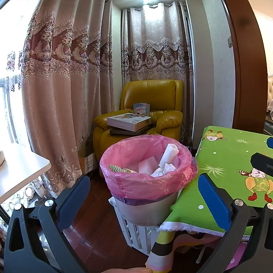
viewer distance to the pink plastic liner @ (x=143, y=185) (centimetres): 24.6
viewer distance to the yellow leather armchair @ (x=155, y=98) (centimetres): 156.3
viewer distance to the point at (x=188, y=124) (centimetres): 181.2
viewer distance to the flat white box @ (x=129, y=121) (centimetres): 110.8
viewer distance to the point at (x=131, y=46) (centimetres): 170.3
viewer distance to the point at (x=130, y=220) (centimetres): 34.2
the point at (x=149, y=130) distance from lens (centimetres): 127.5
